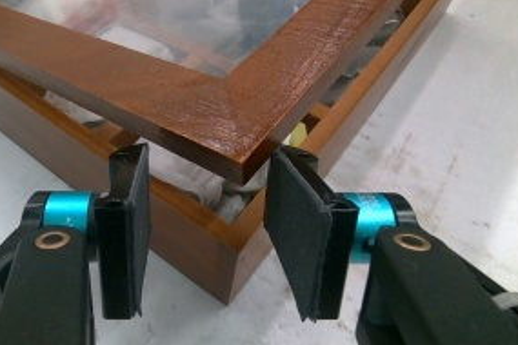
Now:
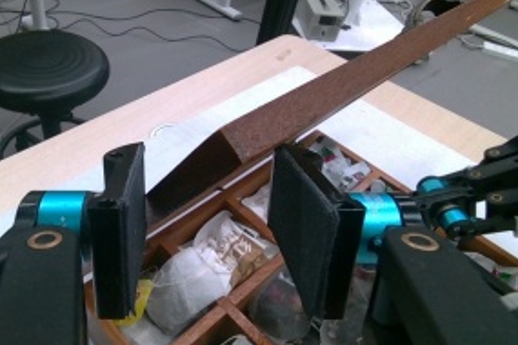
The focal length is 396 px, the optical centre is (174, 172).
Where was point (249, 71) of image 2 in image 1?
out of view
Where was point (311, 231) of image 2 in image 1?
on the gripper
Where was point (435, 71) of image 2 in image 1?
out of view
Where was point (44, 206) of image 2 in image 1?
on the gripper
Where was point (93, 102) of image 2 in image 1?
hidden
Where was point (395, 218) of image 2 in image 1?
on the gripper
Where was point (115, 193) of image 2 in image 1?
on the gripper
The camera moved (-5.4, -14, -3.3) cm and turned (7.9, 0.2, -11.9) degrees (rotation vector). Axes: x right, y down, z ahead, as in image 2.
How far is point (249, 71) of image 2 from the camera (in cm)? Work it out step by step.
Same point in image 1: out of view, so can't triangulate
Estimated depth ~ 55.7 cm
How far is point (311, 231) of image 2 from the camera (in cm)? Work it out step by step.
Same point in image 1: it moves with the camera, so can't triangulate
Estimated depth ~ 8.6 cm
